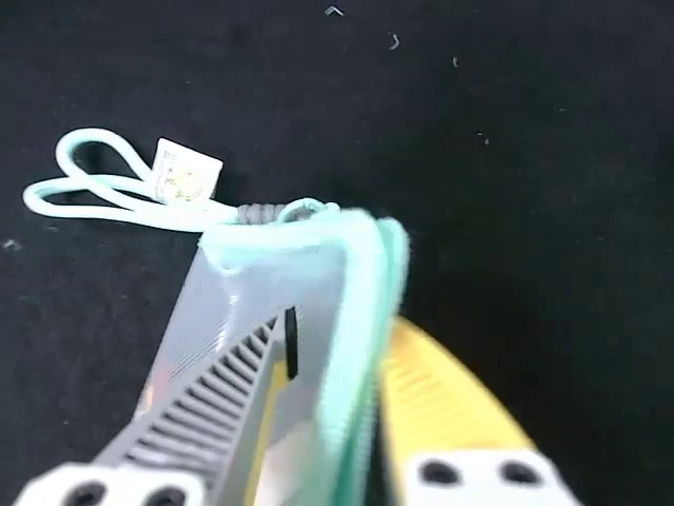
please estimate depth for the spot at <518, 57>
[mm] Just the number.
229
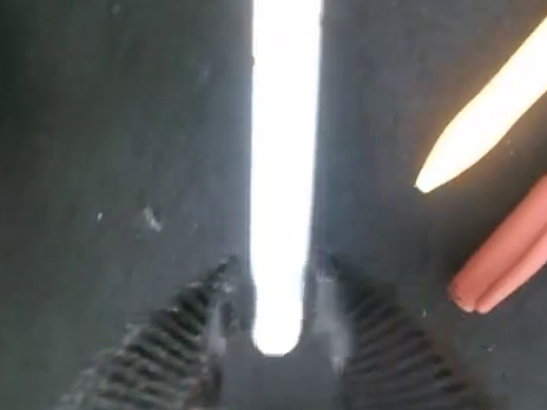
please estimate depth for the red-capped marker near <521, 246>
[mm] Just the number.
133
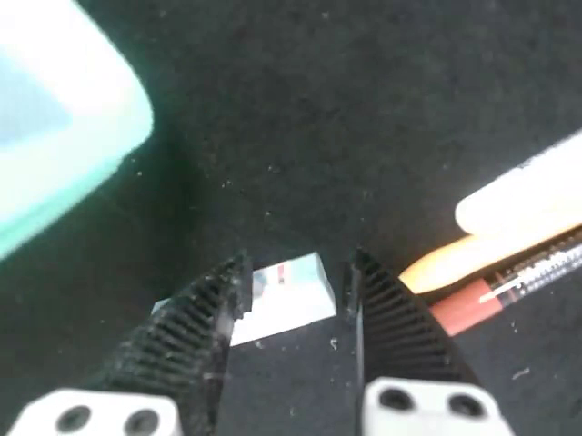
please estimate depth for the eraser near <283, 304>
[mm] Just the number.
137
